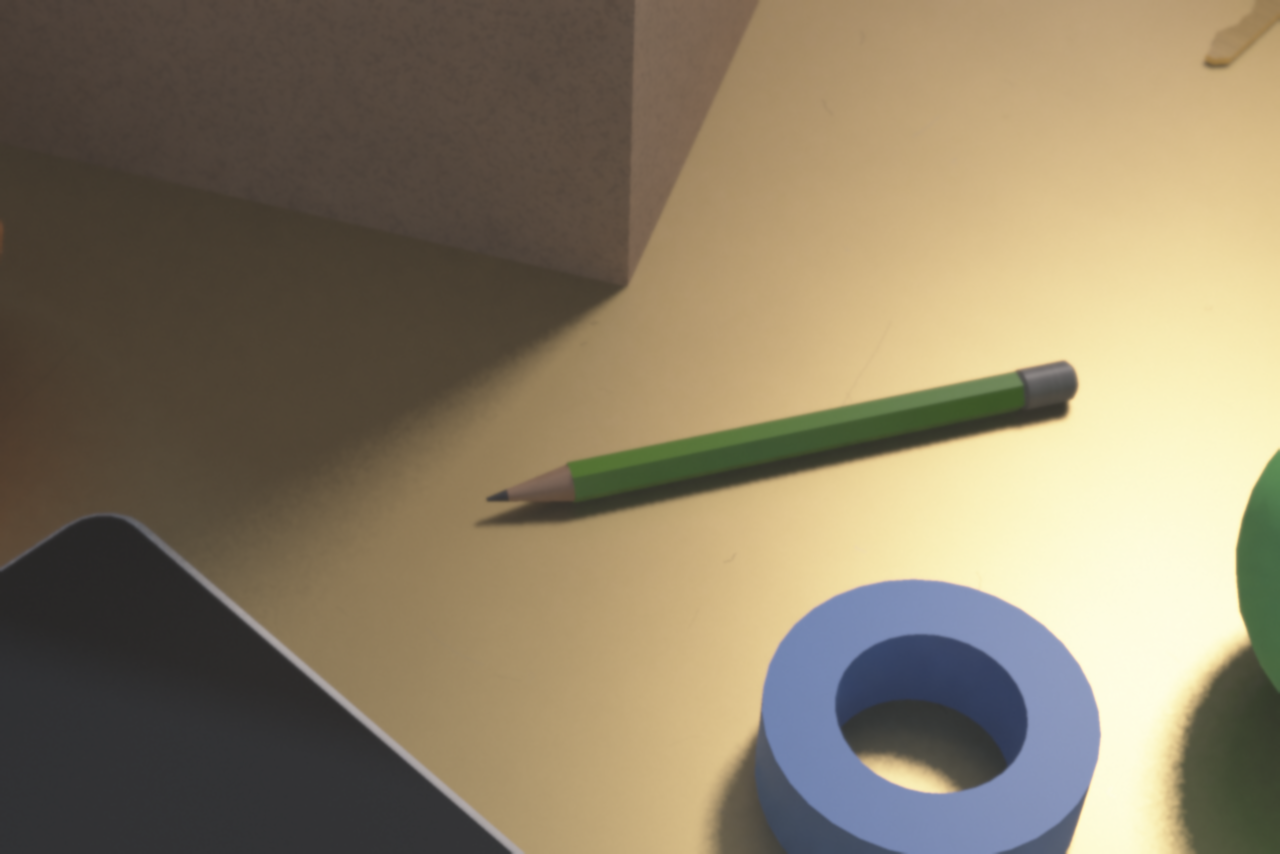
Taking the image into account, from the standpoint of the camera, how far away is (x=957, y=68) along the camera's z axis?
498 millimetres

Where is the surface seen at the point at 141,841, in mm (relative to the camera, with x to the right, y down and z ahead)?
(-81, 67, 341)

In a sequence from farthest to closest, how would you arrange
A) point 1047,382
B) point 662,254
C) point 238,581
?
point 662,254 → point 1047,382 → point 238,581

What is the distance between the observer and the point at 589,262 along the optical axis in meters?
0.443

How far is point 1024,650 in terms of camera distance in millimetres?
357

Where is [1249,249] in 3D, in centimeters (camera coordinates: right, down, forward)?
(13.2, -3.9, 45.7)

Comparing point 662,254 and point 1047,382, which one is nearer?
point 1047,382

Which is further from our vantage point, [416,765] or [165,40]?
[165,40]

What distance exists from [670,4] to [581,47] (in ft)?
0.090

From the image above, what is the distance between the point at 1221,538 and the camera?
40.0 cm

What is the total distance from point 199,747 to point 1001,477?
0.161 m

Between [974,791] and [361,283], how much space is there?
0.583ft

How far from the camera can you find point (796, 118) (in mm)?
484

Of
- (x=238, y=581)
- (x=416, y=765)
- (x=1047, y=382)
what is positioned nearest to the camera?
(x=416, y=765)

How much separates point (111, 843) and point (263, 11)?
0.171m

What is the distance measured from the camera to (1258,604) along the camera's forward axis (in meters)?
0.347

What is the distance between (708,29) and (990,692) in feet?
0.568

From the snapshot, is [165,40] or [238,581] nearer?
[238,581]

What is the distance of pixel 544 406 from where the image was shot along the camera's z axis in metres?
0.420

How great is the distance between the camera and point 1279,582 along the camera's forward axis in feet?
1.117

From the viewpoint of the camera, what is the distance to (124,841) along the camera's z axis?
1.117 ft

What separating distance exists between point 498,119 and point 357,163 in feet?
0.124

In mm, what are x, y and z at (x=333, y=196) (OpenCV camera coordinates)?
(-66, -50, 452)
